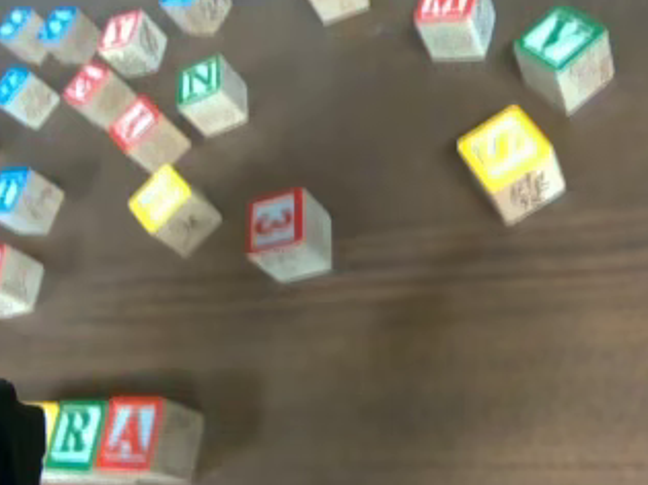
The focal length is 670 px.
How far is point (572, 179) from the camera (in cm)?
29.0
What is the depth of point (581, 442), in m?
0.236
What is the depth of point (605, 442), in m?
0.233
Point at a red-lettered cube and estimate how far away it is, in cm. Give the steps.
Position in the image: (97, 93)
Edge pixels: (81, 114), (116, 74)
Size in the image = √((116 − 81)² + (114 − 74)²) = 53 px
Actual size ≈ 3.4 cm
Distance from the camera = focal length × actual size / size in the image = 670 × 3.4 / 53 = 43.0 cm
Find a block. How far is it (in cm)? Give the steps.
Position in the image: (505, 148)
Edge pixels: (487, 122), (542, 207)
Size in the image = √((542 − 487)² + (207 − 122)²) = 101 px
Actual size ≈ 4.4 cm
Distance from the camera = focal length × actual size / size in the image = 670 × 4.4 / 101 = 29.2 cm
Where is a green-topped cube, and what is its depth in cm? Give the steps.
Position in the image: (212, 87)
Edge pixels: (197, 62), (226, 131)
Size in the image = √((226 − 197)² + (131 − 62)²) = 75 px
Actual size ≈ 4.3 cm
Distance from the camera = focal length × actual size / size in the image = 670 × 4.3 / 75 = 38.4 cm
